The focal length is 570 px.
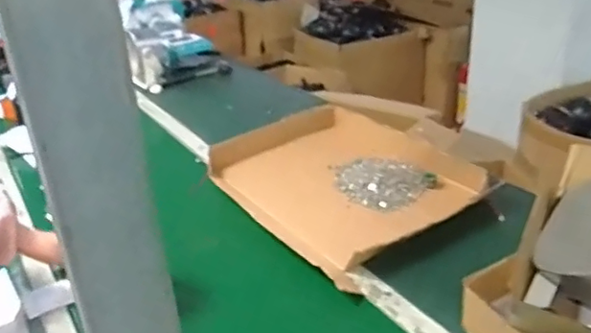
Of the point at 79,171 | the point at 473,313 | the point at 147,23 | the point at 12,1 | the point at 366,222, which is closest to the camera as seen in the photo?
the point at 12,1

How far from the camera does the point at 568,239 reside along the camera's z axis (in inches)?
27.26

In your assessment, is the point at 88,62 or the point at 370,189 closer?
the point at 88,62

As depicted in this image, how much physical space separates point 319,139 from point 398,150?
214 millimetres

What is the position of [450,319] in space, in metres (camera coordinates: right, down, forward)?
(0.227, 0.223, 0.850)

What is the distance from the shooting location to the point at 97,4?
0.15m

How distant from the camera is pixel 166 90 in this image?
1.89 metres

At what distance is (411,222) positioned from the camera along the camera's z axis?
3.475ft

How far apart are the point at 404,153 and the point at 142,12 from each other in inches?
53.04

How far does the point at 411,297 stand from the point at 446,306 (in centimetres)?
5.8

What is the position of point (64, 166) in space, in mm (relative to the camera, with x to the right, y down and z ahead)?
(-64, 0, 158)

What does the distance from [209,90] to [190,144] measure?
459 millimetres

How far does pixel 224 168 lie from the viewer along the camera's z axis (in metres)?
1.29

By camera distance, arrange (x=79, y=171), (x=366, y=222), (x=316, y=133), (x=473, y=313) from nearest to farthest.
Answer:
(x=79, y=171) → (x=473, y=313) → (x=366, y=222) → (x=316, y=133)

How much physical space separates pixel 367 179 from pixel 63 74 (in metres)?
1.06

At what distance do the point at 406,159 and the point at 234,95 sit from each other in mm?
755

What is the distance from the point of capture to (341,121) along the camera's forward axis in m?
1.45

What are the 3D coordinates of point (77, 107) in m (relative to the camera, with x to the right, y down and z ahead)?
(-0.059, -0.016, 0.152)

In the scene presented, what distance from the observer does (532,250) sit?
73.0 cm

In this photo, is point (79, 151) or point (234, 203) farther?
point (234, 203)

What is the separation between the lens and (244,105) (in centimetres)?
176.6

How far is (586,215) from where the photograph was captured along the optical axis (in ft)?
2.24

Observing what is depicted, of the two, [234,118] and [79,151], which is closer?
[79,151]
